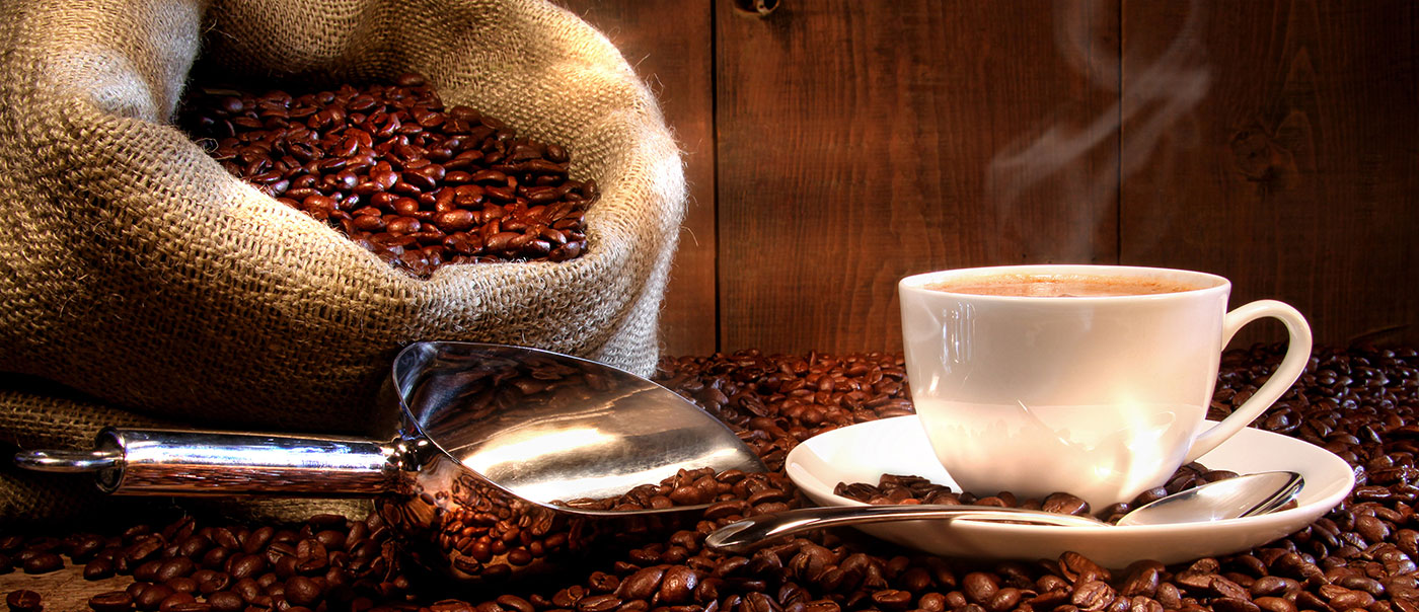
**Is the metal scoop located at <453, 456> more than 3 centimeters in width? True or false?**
true

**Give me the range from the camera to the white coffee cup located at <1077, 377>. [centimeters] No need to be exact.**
~39 centimeters

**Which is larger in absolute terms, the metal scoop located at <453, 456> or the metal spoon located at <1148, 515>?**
the metal scoop

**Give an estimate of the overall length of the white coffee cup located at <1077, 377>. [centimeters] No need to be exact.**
~10 centimeters

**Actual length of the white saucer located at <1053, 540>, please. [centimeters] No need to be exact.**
~14 centimeters

